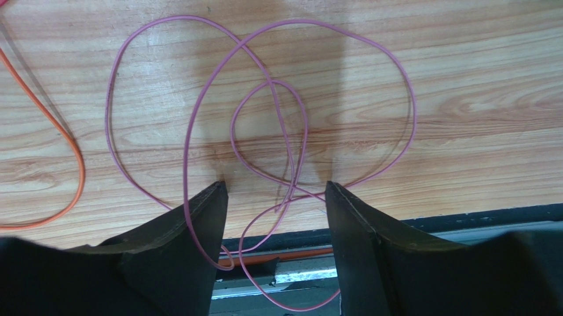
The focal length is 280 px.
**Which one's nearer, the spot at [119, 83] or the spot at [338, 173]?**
spot at [119, 83]

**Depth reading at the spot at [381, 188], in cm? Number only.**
16.1

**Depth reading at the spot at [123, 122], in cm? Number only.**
12.7

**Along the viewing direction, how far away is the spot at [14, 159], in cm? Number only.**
13.3

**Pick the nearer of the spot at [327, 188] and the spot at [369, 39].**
spot at [369, 39]

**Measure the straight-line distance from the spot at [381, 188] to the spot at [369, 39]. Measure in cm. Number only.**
8.3

